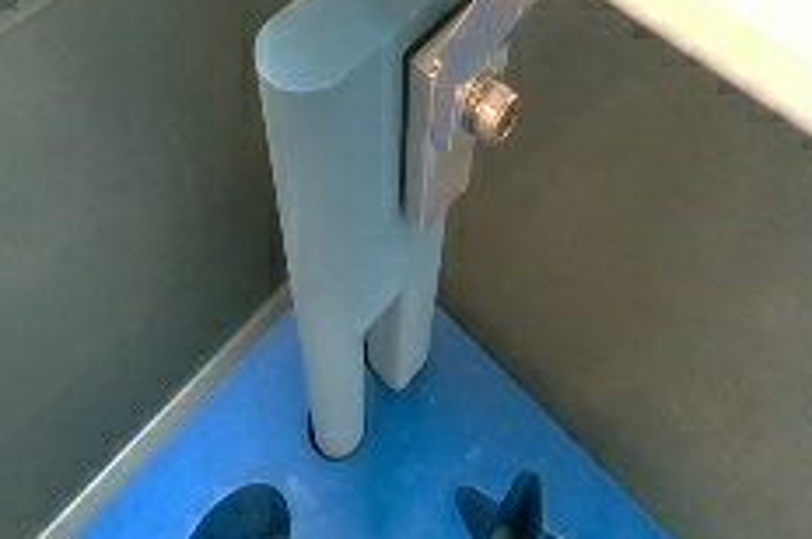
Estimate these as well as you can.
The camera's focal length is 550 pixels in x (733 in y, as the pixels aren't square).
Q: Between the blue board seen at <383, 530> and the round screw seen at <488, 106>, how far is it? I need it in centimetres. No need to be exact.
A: That's roughly 12 centimetres.
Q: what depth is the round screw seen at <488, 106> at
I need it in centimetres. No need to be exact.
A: Around 11 centimetres.
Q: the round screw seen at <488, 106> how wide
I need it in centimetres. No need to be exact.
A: 1 centimetre or so.
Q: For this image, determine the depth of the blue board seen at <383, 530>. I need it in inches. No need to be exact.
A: Its depth is about 8 inches.
